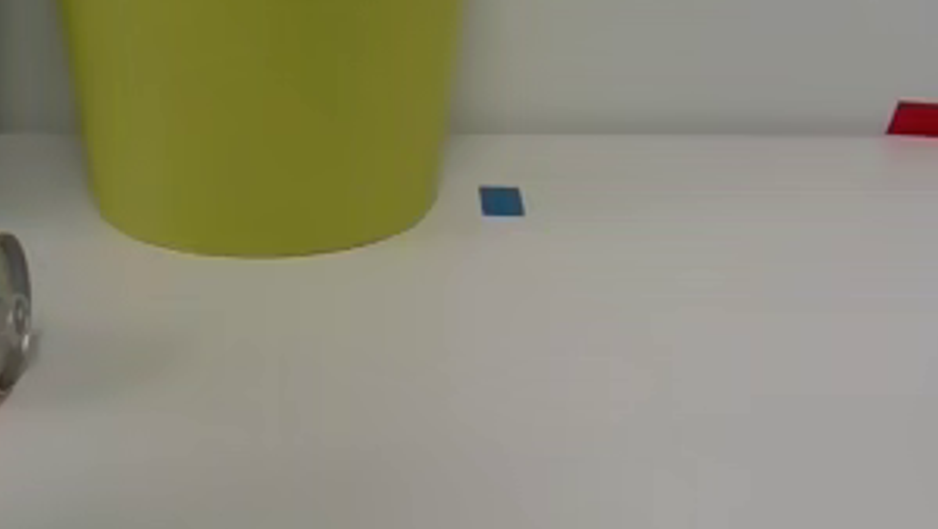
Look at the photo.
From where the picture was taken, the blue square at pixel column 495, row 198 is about 57.1 centimetres away.
